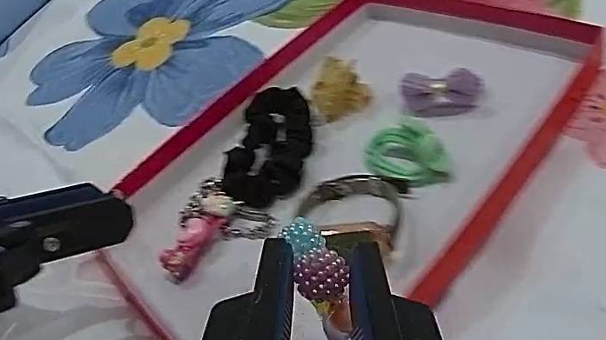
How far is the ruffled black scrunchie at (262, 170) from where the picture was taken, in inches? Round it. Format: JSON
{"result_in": 13}
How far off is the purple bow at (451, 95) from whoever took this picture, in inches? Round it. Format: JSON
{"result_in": 12}
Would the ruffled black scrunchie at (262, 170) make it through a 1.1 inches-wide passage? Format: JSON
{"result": false}
